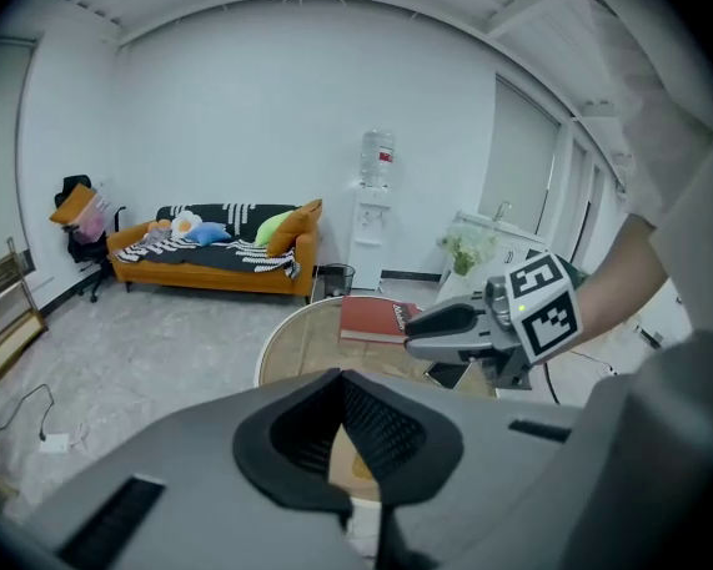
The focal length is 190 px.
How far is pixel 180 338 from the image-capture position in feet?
2.697

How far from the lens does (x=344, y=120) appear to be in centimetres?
125.3

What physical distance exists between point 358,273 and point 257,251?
2.732 ft

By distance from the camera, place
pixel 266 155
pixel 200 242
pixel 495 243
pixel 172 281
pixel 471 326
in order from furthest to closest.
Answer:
pixel 266 155 > pixel 200 242 > pixel 172 281 > pixel 495 243 > pixel 471 326

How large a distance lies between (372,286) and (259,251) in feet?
3.259

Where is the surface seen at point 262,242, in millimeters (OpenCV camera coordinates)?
(-671, -306, 1236)

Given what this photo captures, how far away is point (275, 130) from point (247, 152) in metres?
0.301

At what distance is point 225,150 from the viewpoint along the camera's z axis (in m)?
1.174

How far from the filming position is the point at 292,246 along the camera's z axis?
109.4 centimetres

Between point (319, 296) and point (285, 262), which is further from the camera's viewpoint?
point (319, 296)

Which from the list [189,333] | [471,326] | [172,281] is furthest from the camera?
[172,281]

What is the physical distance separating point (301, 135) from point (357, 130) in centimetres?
47.3

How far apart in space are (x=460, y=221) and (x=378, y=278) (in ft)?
3.516

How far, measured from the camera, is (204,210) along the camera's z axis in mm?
1317

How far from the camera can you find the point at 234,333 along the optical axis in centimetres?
97.3

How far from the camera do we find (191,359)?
0.738m

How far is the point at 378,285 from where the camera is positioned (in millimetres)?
1841

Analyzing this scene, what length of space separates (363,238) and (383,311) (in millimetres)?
1012

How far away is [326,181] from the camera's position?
1475 millimetres

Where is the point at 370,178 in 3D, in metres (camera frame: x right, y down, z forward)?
(0.117, -0.829, 1.353)

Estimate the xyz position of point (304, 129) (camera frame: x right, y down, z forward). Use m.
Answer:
(-0.411, -1.290, 1.238)

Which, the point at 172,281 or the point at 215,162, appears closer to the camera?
the point at 172,281
